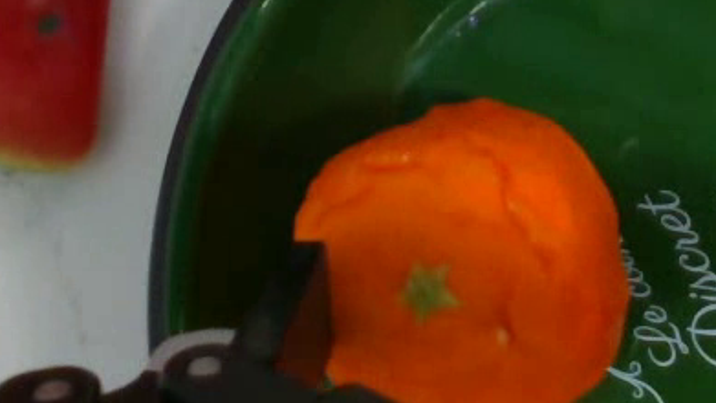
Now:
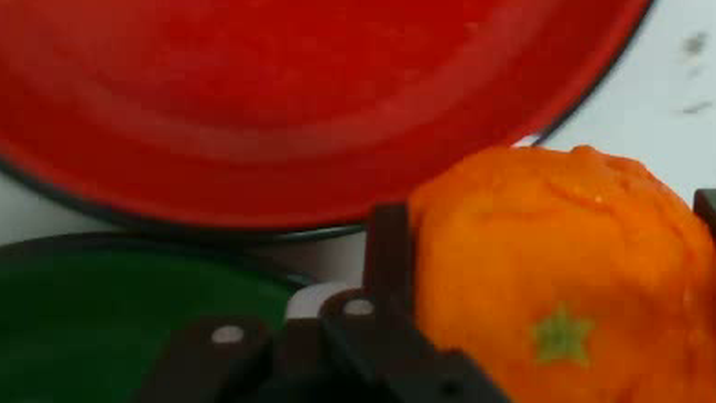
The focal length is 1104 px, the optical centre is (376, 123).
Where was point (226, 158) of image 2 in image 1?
out of view
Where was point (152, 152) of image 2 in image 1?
out of view
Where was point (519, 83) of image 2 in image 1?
out of view
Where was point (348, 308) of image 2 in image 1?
on the gripper
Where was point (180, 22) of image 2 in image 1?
out of view
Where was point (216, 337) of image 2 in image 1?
on the gripper
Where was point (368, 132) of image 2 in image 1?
out of view
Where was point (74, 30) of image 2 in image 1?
out of view
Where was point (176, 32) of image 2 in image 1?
out of view
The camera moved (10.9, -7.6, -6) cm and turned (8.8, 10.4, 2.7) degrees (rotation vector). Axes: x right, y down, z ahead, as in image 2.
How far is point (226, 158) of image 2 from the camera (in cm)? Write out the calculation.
Match in image 1: out of view, so can't triangulate
Depth by eye ~ 31.0 cm
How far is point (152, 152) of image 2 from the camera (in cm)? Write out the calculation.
Match in image 1: out of view, so can't triangulate
Depth by eye ~ 30.6 cm
